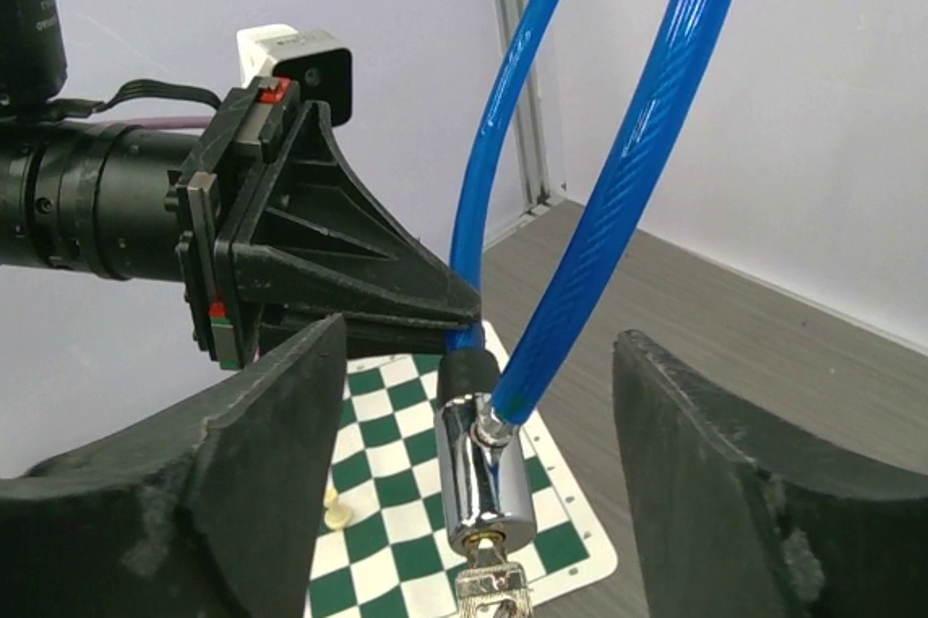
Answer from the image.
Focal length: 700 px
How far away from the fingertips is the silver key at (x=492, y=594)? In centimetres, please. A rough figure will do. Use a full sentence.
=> Right now, the silver key at (x=492, y=594) is 7 cm from the gripper tips.
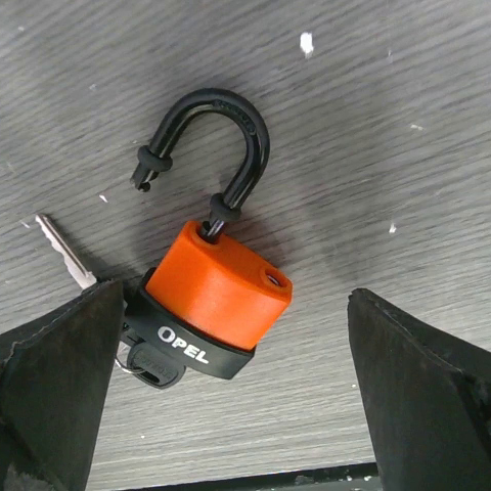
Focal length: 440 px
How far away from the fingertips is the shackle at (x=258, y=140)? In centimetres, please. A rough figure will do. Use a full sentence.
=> Right now, the shackle at (x=258, y=140) is 5 cm from the gripper tips.
